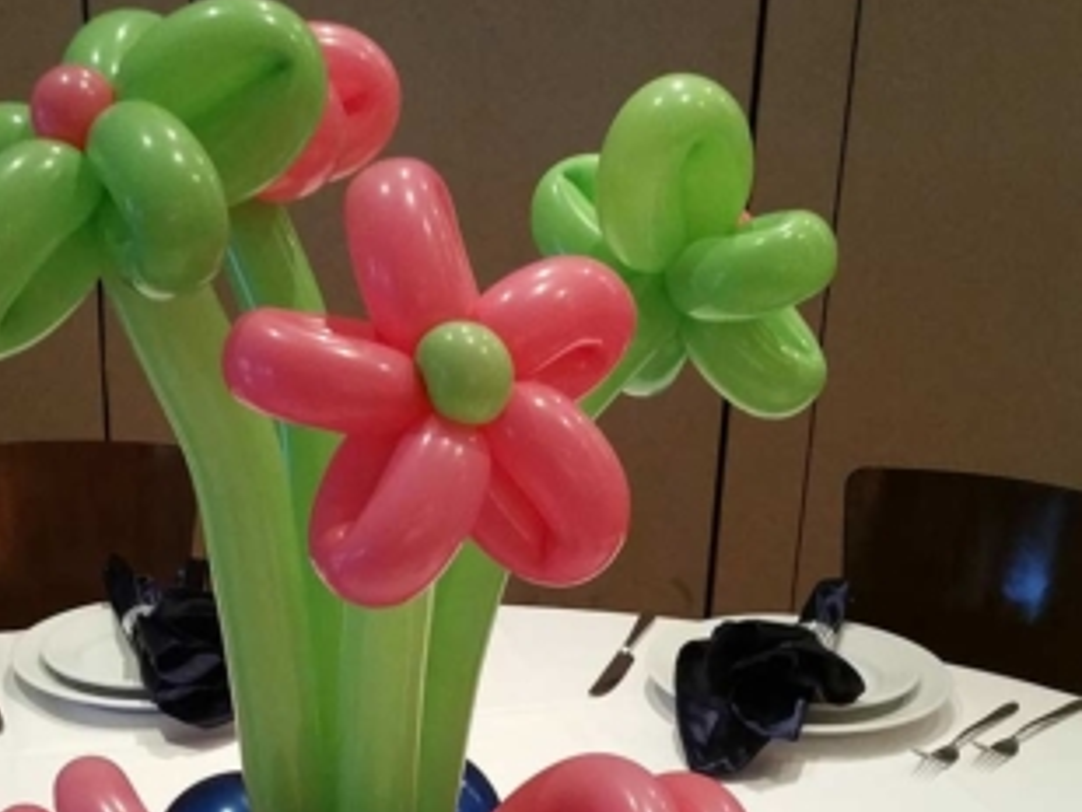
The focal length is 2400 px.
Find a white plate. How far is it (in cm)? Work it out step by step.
Location: (866, 649)
Edges: (646, 649), (947, 694)
Size in the image = √((947 − 646)² + (694 − 649)²) = 304 px
Real size ≈ 28.4 cm
Distance from the camera = focal length × real size / size in the image = 2400 × 28.4 / 304 = 224.2 cm
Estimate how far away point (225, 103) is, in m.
1.303
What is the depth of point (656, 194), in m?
1.437
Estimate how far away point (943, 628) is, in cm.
299.5
